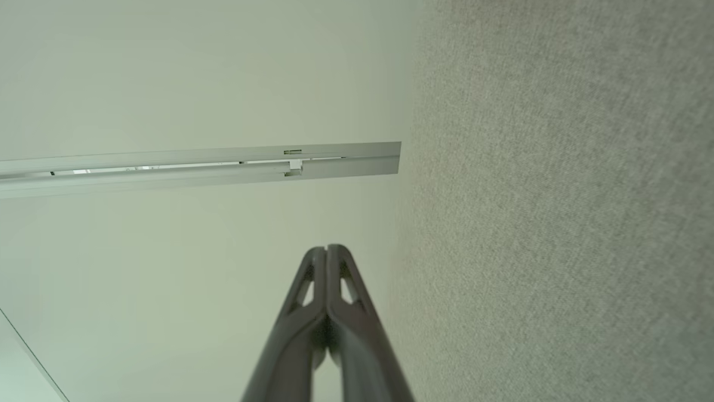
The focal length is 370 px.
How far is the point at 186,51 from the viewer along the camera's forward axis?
49.9cm

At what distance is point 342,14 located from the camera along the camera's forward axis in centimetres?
53.2

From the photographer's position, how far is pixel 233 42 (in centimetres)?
50.9

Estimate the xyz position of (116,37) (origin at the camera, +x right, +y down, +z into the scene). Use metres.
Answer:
(-0.318, -0.219, 0.469)

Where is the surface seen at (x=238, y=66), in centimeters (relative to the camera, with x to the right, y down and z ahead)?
(-16.9, -19.1, 52.5)

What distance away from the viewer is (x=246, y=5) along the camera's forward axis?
497 millimetres

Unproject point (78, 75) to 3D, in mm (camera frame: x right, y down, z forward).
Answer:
(-385, -176, 479)

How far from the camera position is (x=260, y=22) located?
0.51 m

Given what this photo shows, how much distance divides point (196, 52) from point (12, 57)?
0.818ft

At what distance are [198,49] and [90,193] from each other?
30.4cm

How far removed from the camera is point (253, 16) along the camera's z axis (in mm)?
503

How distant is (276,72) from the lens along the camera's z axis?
1.768 feet

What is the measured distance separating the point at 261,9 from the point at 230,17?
4.3 centimetres

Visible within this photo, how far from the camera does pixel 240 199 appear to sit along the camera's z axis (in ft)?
2.15

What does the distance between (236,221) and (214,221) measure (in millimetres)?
39

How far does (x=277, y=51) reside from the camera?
1.729 feet
